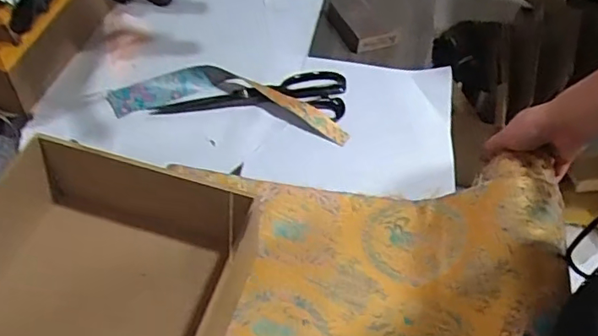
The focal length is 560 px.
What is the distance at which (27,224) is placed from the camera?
1.915 ft

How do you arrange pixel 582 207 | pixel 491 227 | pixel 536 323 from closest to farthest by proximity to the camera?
pixel 536 323 < pixel 491 227 < pixel 582 207

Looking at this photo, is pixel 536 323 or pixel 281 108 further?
pixel 281 108

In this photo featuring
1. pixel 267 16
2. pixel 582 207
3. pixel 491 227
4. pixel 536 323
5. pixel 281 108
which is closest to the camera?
pixel 536 323

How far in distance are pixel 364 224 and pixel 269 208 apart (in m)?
0.100

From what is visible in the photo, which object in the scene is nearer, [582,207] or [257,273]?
[257,273]

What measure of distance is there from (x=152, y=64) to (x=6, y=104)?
0.592ft

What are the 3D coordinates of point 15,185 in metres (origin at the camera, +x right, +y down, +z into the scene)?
(-0.307, 0.019, 0.601)

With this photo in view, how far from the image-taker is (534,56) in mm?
1136

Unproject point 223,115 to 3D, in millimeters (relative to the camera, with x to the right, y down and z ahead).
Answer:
(-91, -63, 667)

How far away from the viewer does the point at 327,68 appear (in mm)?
710

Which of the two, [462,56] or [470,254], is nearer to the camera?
[470,254]

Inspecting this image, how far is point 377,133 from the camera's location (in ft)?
2.202

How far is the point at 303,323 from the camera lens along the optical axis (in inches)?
20.09

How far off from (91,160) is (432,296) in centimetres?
34.0

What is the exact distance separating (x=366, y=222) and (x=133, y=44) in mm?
404

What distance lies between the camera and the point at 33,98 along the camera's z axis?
0.675 meters

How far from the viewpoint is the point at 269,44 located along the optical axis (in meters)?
0.949

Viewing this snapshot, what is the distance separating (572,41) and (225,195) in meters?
0.982

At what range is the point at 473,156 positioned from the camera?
1273 mm

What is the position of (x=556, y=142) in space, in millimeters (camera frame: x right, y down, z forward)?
(262, -26, 566)

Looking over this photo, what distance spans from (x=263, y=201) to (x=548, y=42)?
2.665 feet

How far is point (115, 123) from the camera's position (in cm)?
65.3
